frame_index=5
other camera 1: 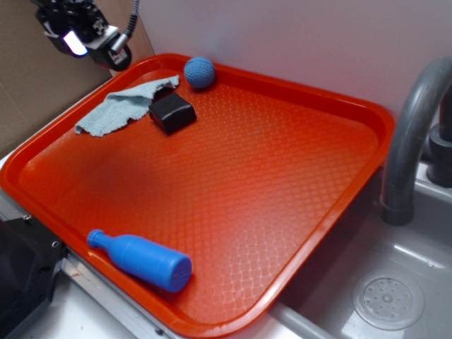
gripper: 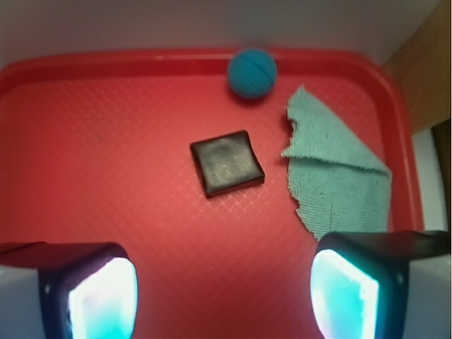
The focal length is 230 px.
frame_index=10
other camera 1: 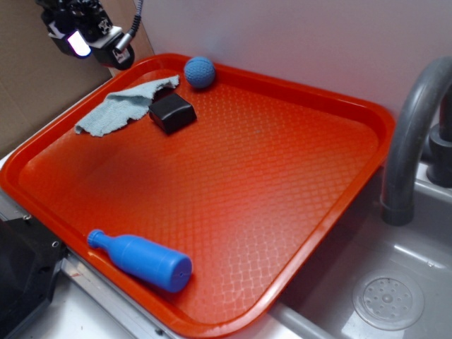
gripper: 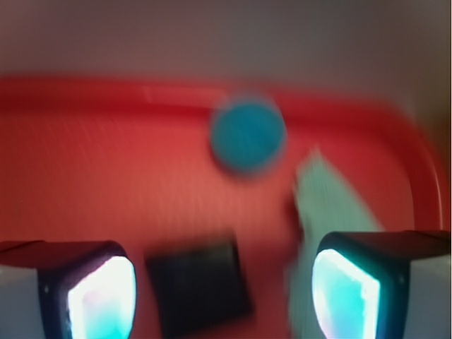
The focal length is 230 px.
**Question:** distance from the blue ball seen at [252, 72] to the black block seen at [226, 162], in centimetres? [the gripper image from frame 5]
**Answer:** 8 centimeters

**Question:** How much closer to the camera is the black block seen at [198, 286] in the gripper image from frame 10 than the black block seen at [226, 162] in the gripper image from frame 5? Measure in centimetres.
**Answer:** 6 centimeters

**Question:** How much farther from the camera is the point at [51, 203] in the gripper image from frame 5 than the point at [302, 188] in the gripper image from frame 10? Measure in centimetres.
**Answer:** 5 centimeters

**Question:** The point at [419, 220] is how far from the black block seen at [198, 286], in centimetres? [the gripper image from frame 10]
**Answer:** 15 centimeters

